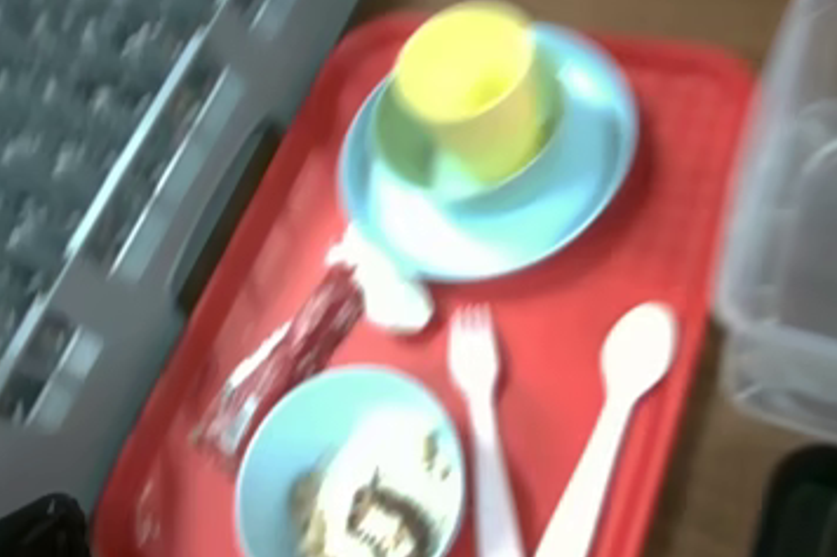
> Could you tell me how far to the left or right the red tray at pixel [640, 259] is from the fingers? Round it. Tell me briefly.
Should be 10 cm right.
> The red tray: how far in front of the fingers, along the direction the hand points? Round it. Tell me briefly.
Approximately 32 cm.
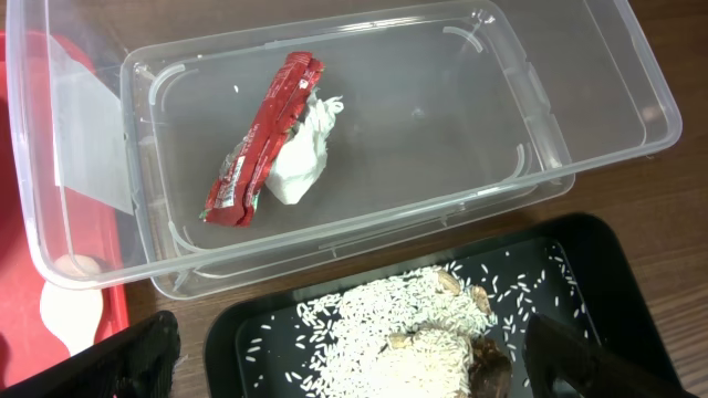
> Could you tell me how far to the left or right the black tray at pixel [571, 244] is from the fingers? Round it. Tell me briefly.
Should be 16 cm right.
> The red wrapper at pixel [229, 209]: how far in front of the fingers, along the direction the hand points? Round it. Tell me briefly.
Approximately 11 cm.
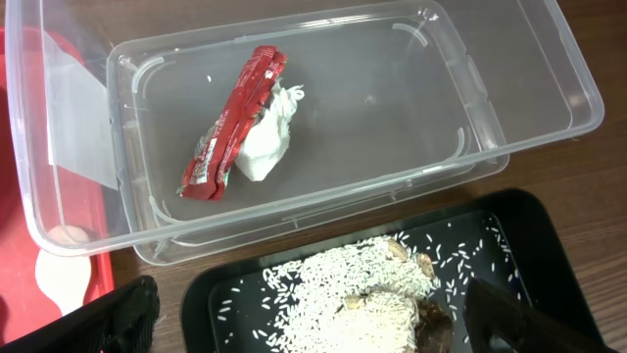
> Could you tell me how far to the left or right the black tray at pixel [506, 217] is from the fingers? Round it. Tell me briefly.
Should be 16 cm right.
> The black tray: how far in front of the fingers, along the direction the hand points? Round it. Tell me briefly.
Approximately 15 cm.
